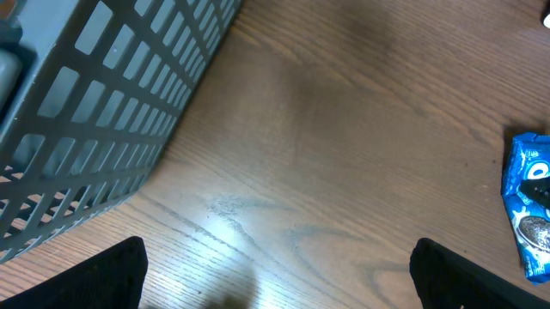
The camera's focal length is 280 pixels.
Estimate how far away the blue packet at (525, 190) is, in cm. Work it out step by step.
Physical size ≈ 18.7 cm
Edges: (525, 133), (525, 275)
Size in pixels = 275 − 133 = 142 px
Distance from the camera = focal length × physical size ÷ size in pixels = 280 × 18.7 ÷ 142 = 36.9 cm
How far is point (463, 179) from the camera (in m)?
0.374
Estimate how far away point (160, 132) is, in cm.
31.0
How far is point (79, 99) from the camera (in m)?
0.148
